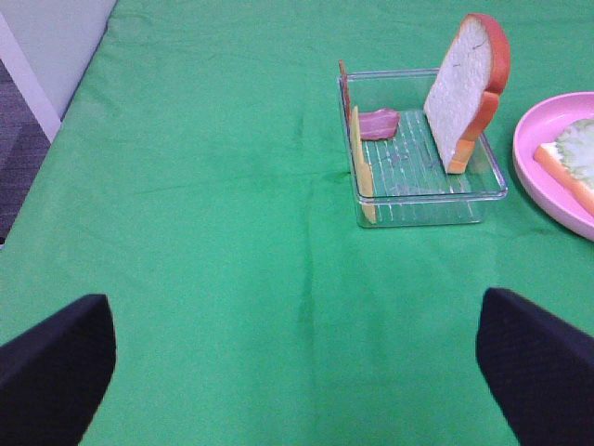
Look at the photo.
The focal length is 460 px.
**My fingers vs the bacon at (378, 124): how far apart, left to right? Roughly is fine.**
Right 0.10 meters.

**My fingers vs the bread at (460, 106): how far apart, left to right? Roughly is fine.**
Right 0.17 meters.

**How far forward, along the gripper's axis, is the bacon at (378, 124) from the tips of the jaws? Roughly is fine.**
0.42 meters.

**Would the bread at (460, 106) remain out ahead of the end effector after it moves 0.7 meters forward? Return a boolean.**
False

